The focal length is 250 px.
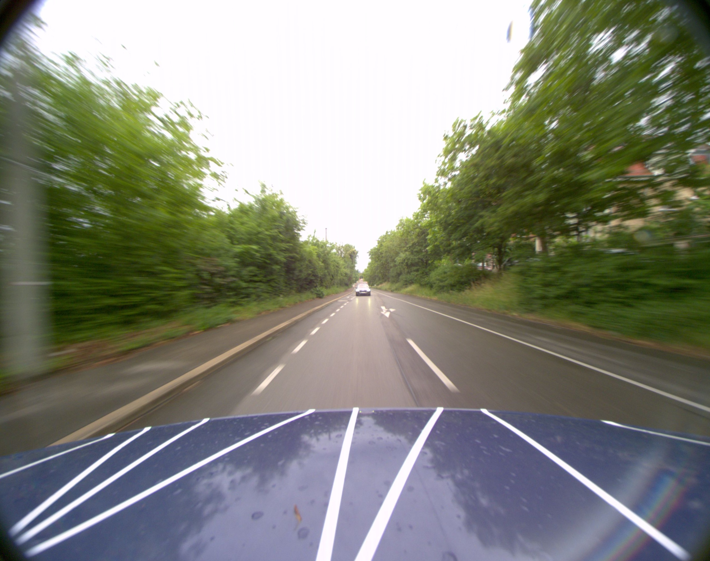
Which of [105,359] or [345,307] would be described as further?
[345,307]

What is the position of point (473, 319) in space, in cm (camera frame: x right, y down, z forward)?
(516, 160, 1101)

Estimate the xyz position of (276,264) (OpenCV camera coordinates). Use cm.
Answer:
(-444, -105, 1383)

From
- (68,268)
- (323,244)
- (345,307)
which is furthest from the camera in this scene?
(323,244)

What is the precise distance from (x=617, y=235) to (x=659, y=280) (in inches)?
82.7

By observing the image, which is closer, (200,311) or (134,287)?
(134,287)

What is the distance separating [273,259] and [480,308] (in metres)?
11.9

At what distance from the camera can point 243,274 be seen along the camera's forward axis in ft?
34.4

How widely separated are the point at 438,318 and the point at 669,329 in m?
6.43

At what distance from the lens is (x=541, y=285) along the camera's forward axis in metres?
10.0

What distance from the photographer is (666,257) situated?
23.3 ft

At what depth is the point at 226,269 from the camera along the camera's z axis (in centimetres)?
975

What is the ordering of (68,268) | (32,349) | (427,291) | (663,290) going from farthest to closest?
(427,291), (663,290), (68,268), (32,349)

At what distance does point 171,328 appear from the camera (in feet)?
22.1

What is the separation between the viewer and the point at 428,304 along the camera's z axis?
18.8 m

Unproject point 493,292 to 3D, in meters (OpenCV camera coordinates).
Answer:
(8.04, 0.57, 14.62)

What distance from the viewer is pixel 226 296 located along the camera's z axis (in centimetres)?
958

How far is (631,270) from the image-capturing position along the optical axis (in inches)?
292

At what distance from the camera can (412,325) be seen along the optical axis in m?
9.30

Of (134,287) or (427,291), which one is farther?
(427,291)

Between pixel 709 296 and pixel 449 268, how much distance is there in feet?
64.2

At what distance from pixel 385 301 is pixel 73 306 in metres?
17.8

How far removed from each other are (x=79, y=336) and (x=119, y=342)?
0.77 m
